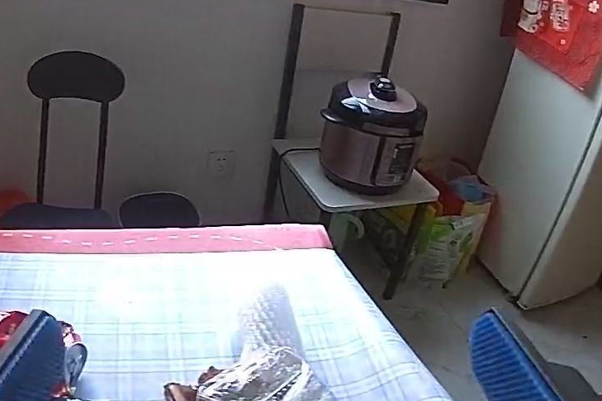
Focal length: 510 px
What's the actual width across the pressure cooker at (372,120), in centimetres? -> roughly 25.9 centimetres
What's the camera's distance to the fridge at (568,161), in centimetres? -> roughly 140.0 centimetres
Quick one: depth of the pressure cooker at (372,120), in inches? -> roughly 49.1 inches
